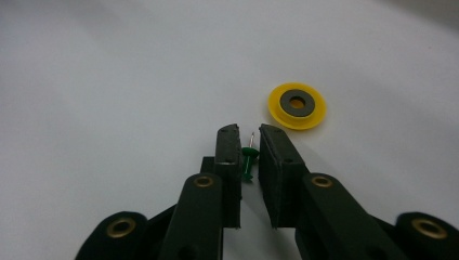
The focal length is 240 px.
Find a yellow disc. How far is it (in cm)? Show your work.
Location: (297, 105)
Edge pixels: (269, 106), (325, 106)
Size in pixels = 325 − 269 = 56 px
Physical size ≈ 2.8 cm
Depth = focal length × physical size / size in pixels = 240 × 2.8 / 56 = 12.0 cm
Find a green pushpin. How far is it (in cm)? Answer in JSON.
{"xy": [250, 154], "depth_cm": 9.4}
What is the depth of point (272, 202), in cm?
7.7
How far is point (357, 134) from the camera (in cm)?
11.6
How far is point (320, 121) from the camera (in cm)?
12.0
